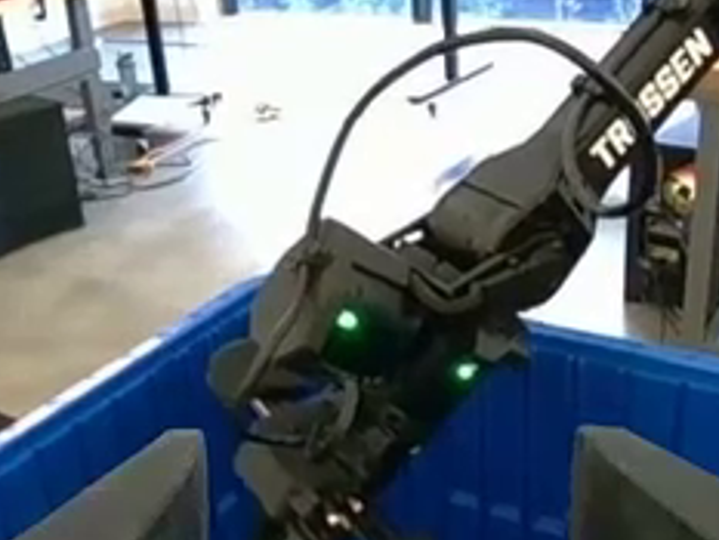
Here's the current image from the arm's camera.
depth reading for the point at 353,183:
3.92 m
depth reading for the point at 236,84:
5.15 m
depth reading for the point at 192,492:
0.09 m
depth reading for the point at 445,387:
0.54 m
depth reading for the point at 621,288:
2.96 m
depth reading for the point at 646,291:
2.82 m
